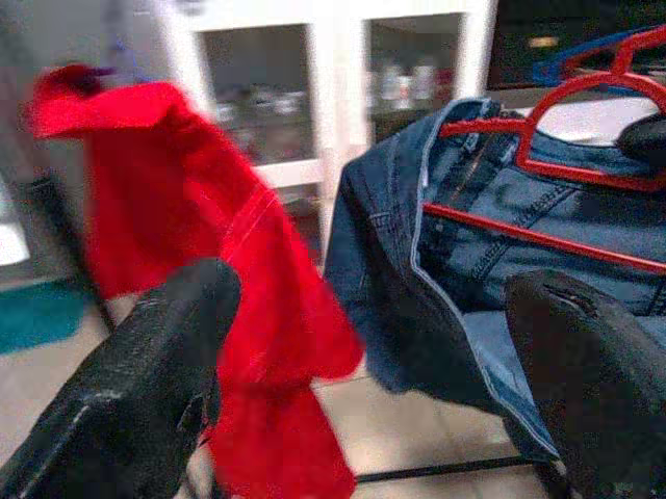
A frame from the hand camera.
Estimate how far from the lens the surface at [430, 69] is. (in mm) Leave out the unit.
1065
Checking: how far is the surface at [264, 207] from the surface at [581, 475], in mm? Leave out the unit.
262
How far back from the lens is the surface at [417, 148], in mm? Leave out the unit.
301
What depth does the camera see the surface at [264, 207] at, in mm? Leave out the unit.
307
I'd like to know which is nearer the camera: the surface at [322, 35] or the surface at [223, 253].
surface at [223, 253]
Let me know the depth of the surface at [609, 331]. (in mm) Leave out the unit.
70
Could you estimate how far the surface at [581, 475] is from the camera, in mm? Leave out the unit.
74
If you stretched a string from the surface at [223, 253] straight to the surface at [430, 69], how long would it be, in mm? Leave out the unit.
921
